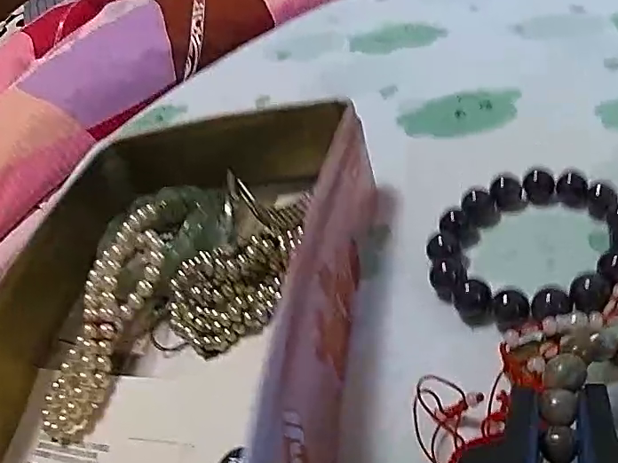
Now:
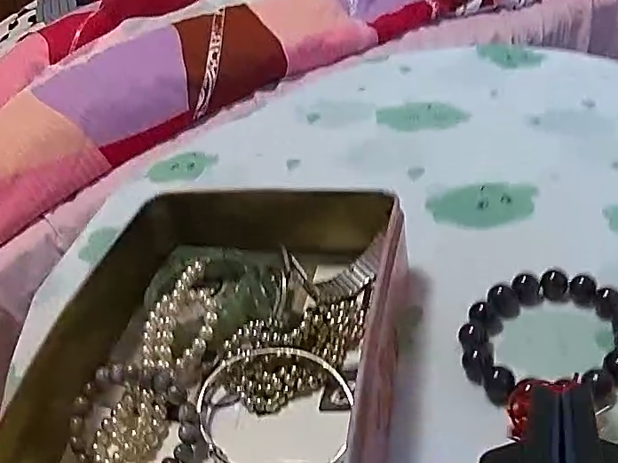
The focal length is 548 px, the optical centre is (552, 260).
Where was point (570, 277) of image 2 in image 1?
[556, 175]
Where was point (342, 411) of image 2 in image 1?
hidden
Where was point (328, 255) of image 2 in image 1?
[290, 182]
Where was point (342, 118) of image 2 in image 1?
[313, 50]
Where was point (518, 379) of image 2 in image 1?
[495, 292]
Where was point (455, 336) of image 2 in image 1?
[424, 251]
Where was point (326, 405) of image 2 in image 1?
hidden
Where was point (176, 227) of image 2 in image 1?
[134, 176]
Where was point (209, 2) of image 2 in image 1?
out of view
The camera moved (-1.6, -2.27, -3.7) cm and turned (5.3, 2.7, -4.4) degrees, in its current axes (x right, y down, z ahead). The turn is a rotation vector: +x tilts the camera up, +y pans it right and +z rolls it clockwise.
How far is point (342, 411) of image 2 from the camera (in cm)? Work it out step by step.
In image 1: hidden, so can't triangulate
Estimated depth: about 20.3 cm
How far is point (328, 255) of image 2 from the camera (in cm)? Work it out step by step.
In image 1: (290, 182)
Lens distortion: too large to triangulate
Estimated depth: about 27.5 cm
